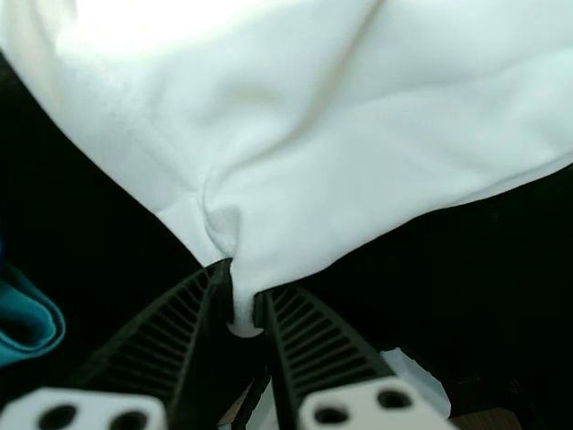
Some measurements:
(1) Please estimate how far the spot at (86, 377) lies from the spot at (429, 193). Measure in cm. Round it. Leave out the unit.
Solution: 12
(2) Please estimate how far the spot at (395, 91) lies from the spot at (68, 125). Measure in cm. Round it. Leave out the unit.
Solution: 11
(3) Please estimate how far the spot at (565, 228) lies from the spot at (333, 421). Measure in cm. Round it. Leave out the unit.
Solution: 14
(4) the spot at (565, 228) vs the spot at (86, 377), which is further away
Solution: spot at (565, 228)
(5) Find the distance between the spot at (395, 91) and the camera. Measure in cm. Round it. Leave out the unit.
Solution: 14
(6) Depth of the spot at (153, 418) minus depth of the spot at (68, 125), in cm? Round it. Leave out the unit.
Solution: -6
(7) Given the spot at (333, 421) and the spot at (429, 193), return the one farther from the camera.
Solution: spot at (429, 193)
